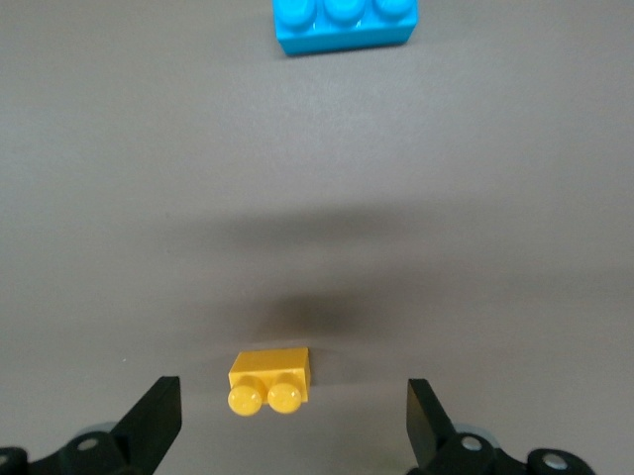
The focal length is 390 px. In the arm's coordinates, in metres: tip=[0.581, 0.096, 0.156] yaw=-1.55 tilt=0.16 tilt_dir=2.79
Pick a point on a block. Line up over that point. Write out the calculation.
Block: at (309, 25)
Spot straight below the gripper: (318, 269)
Error right in the picture ≈ 0.001 m
Error up in the picture ≈ 0.178 m
Picture right, in the arm's axes = (cos(yaw), sin(yaw)) = (cos(-1.55), sin(-1.55)) = (0.021, -1.000)
Picture up, in the arm's axes = (-sin(yaw), cos(yaw)) = (1.000, 0.021)
Move = error right · picture right + error up · picture up = 0.001 · (0.021, -1.000) + 0.178 · (1.000, 0.021) = (0.178, 0.003) m
Goal = tip + move = (0.581, 0.096) + (0.178, 0.003) = (0.759, 0.099) m
Distance to move = √(0.178² + 0.003²) = 0.178 m
Already lined up (within 0.02 m)? 0.178 ≥ 0.02, so no
